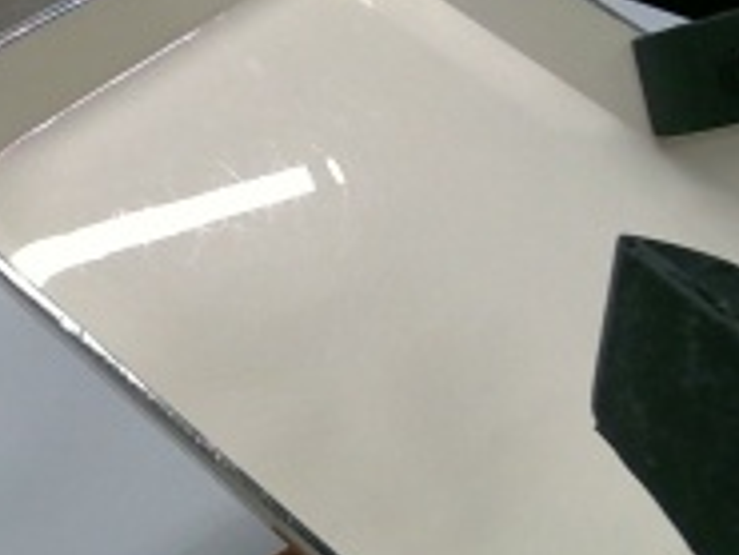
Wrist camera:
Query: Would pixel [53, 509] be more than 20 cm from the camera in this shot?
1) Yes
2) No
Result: 1) Yes
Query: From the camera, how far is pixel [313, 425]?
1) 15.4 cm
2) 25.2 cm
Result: 1) 15.4 cm
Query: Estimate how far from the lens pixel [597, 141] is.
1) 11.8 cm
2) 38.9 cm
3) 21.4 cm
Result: 3) 21.4 cm
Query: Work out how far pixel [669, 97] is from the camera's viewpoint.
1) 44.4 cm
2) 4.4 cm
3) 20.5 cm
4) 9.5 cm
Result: 3) 20.5 cm
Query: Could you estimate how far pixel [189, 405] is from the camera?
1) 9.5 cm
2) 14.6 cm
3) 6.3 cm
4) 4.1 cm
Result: 2) 14.6 cm
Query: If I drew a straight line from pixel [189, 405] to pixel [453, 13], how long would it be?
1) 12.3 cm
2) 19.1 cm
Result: 1) 12.3 cm
